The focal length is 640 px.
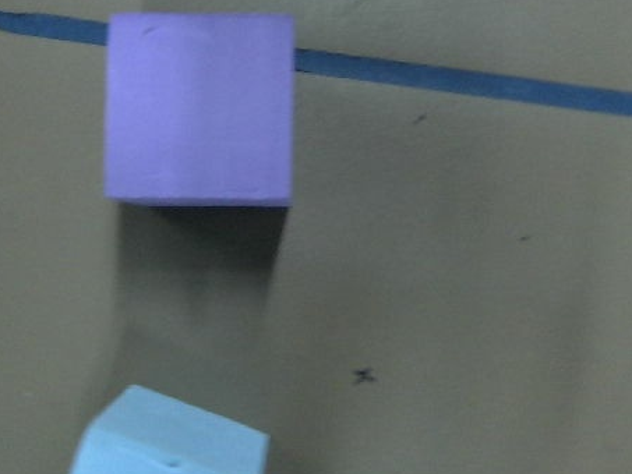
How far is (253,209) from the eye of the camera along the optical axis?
26.4cm

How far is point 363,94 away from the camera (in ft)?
0.870

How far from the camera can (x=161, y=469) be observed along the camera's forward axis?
0.203 meters

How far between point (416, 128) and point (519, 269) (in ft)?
0.233

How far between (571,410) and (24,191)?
0.240 metres

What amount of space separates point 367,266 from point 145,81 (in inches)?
4.59

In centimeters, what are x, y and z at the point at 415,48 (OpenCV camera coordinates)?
(4.1, -7.8, 26.6)

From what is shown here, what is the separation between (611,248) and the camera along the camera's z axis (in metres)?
0.270

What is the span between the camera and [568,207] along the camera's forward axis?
10.60 inches

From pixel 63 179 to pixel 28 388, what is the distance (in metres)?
0.086

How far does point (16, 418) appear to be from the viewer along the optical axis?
0.260m

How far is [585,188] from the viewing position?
26.9 cm

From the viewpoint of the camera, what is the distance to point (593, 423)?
27.0 cm

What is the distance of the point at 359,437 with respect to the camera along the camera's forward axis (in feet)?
0.874

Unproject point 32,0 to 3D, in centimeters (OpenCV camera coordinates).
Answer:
(-11.8, -9.9, 25.9)

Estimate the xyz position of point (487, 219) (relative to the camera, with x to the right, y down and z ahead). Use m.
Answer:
(0.070, -0.007, 0.268)

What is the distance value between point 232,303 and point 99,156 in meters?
0.081

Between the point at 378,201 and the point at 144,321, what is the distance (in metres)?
0.108
